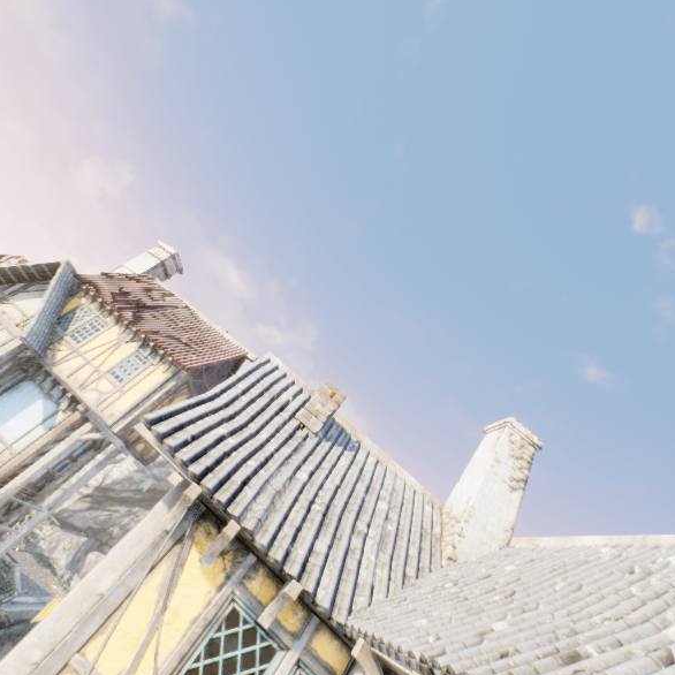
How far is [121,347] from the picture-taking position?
1384 cm

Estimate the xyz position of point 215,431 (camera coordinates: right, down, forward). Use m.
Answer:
(-1.82, 1.41, 5.49)

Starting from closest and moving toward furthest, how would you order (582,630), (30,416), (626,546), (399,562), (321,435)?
1. (582,630)
2. (626,546)
3. (399,562)
4. (321,435)
5. (30,416)

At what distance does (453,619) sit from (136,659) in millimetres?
3435

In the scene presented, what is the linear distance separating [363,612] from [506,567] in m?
2.17

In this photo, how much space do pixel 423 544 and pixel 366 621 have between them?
9.21 feet

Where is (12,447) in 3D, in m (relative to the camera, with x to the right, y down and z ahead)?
(-10.62, 3.60, 11.85)

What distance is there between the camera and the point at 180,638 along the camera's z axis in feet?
14.0

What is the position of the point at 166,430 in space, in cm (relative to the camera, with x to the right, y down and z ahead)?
(-226, 123, 483)

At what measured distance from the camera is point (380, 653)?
3.58 m

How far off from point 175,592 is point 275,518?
1.38m

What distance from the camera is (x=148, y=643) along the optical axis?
414 cm

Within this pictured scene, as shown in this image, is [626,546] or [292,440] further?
[292,440]

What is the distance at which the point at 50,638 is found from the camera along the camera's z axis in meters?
3.96

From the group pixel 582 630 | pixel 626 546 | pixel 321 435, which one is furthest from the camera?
pixel 321 435

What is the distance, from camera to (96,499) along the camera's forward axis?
39546 mm

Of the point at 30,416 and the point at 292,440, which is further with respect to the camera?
the point at 30,416

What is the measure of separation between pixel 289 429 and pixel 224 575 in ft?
8.39

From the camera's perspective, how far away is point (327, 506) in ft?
19.1

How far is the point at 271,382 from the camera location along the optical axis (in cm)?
756

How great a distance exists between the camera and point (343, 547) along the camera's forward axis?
17.5 feet

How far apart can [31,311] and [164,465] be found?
115 ft

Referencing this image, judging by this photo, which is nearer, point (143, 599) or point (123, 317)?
point (143, 599)
